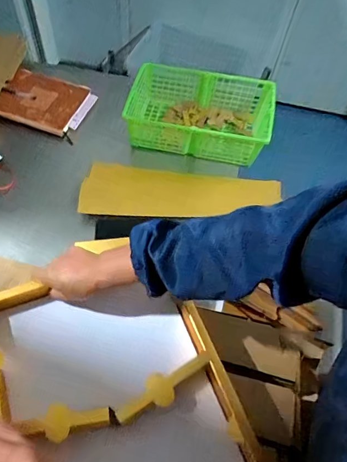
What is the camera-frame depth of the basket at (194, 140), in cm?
88.4
